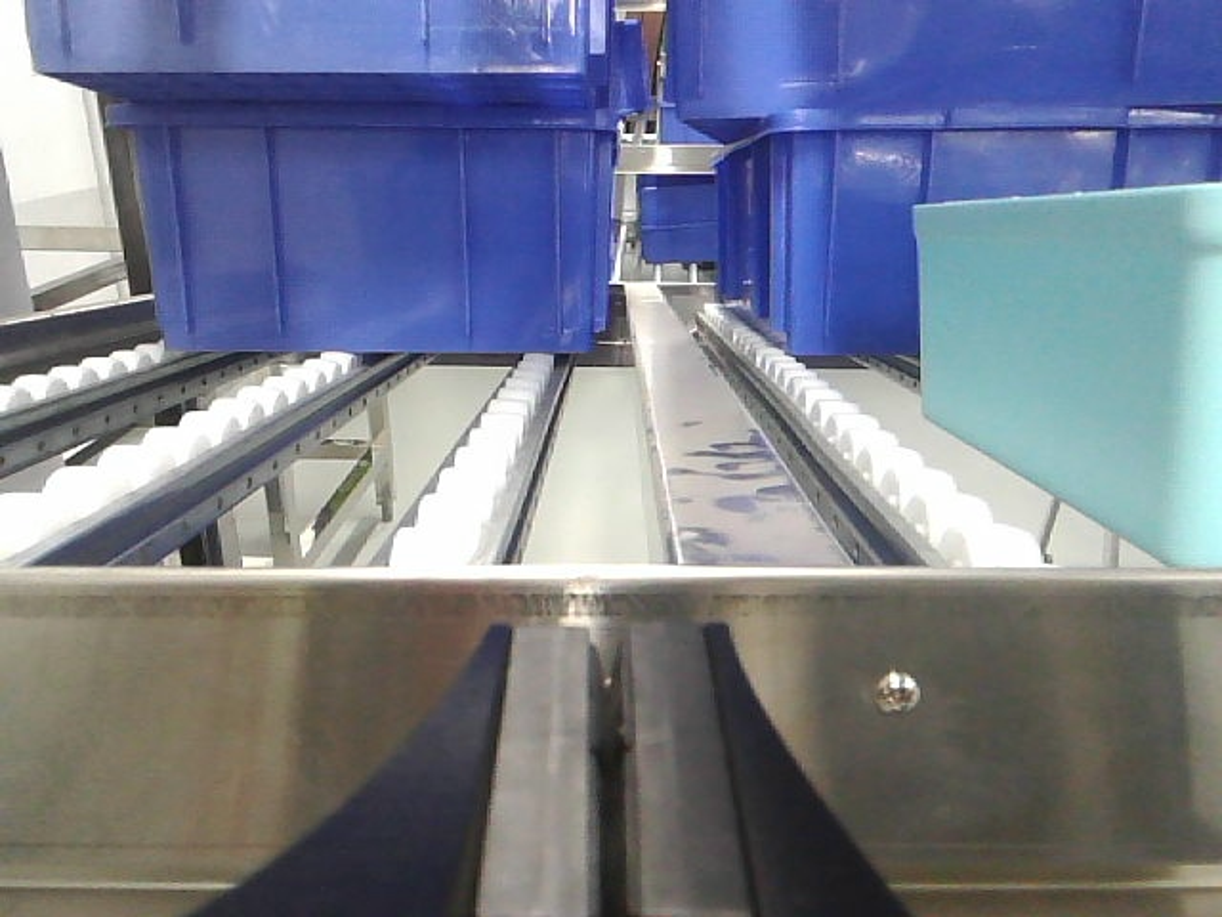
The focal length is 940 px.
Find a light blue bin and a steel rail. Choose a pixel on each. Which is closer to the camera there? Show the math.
Light blue bin: pixel (1081, 363), depth ≈ 31.1 cm
Steel rail: pixel (955, 726), depth ≈ 20.1 cm
Depths: 20.1 < 31.1
Closer to the camera: steel rail
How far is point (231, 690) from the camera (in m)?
0.20
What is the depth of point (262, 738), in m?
0.20
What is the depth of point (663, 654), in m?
0.10
